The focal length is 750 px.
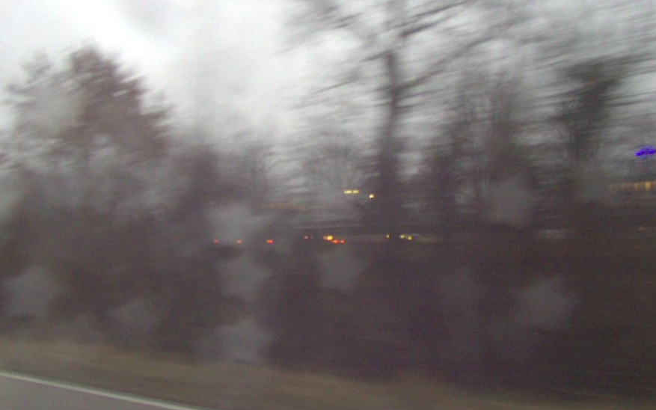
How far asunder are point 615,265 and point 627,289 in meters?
0.68

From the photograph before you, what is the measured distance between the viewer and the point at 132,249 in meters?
16.3

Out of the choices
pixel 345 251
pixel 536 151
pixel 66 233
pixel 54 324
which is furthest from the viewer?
pixel 66 233

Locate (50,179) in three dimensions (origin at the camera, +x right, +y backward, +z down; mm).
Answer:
(-7137, -18897, -636)

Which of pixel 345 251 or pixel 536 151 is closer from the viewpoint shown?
pixel 536 151

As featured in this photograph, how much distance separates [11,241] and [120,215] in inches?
176

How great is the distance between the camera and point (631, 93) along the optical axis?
10790 millimetres

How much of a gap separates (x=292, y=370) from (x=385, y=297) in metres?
1.94

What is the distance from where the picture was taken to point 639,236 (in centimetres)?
926

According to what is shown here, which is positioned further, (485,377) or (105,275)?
(105,275)

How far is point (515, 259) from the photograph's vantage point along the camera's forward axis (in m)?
11.0

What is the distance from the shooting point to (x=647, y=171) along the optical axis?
32.0ft

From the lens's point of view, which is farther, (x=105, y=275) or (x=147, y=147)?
(x=105, y=275)

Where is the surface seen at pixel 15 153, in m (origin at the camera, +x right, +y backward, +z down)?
(-8.27, -19.38, -1.32)

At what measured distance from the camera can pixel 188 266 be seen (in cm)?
1463

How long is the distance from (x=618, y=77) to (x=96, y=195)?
12.9 meters

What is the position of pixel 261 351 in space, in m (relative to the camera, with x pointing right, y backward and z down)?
(-1.19, -13.13, 2.53)

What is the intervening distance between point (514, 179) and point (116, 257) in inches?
347

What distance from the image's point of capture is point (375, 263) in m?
13.4

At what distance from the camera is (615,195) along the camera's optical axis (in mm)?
9635

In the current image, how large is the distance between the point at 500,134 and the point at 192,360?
6.37 meters

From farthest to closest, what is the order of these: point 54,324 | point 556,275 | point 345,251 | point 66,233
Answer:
point 66,233
point 54,324
point 345,251
point 556,275

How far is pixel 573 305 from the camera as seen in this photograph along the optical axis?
30.9 feet
